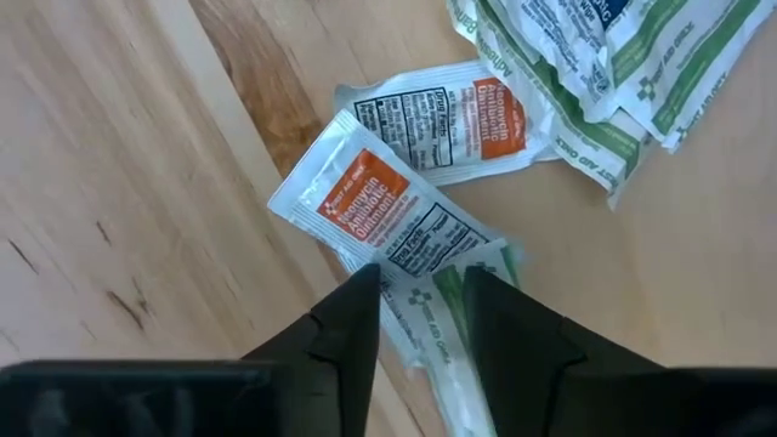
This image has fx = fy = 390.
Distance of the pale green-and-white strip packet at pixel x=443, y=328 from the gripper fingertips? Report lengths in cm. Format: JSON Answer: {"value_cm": 1.2}
